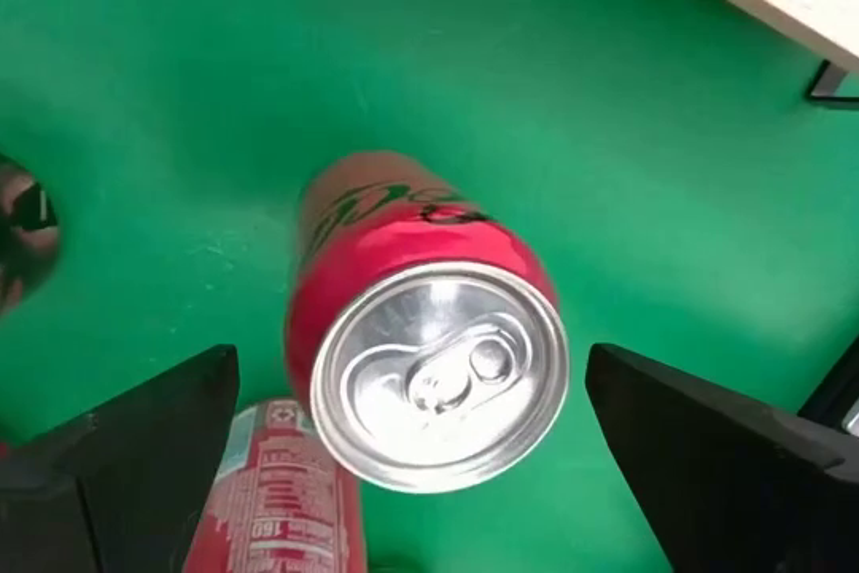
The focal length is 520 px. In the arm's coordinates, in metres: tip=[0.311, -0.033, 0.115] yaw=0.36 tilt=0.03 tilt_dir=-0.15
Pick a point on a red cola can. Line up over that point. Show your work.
Red cola can: at (438, 374)
Going straight down, the gripper lands at: (425, 371)
Offset right in the picture: about 0.002 m
Offset up in the picture: about 0.002 m
Picture right, in the arm's axes = (cos(yaw), sin(yaw)) = (cos(0.36), sin(0.36)) = (0.936, 0.352)
Picture up, in the arm's axes = (-sin(yaw), cos(yaw)) = (-0.352, 0.936)
Move = offset right * picture right + offset up * picture up = 0.002 * (0.936, 0.352) + 0.002 * (-0.352, 0.936) = (0.001, 0.003) m
Target = tip + move = (0.311, -0.033) + (0.001, 0.003) = (0.312, -0.030) m
Distance to move = sqrt(0.001^2 + 0.003^2) = 0.003 m
Lined up already (within 0.02 m)? 0.003 < 0.02, so yes
